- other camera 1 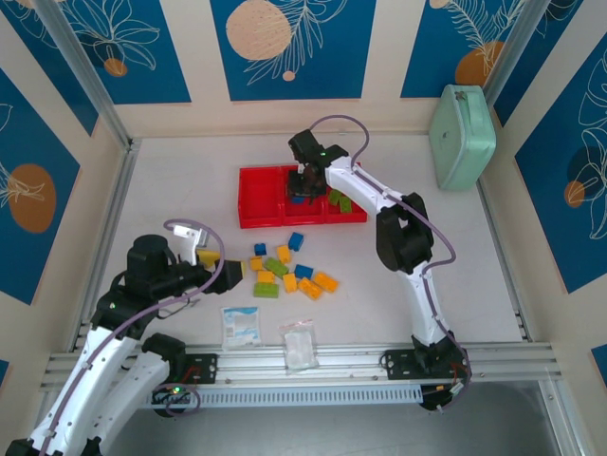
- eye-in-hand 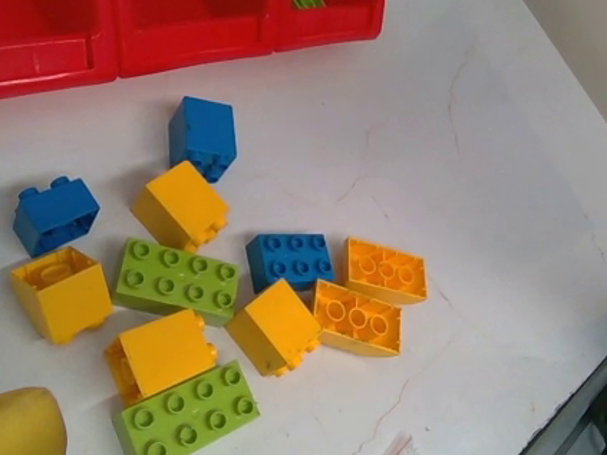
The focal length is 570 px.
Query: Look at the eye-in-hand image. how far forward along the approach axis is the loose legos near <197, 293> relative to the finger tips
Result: 18.1 centimeters
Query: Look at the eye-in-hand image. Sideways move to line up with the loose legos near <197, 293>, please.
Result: Left 7.6 centimeters
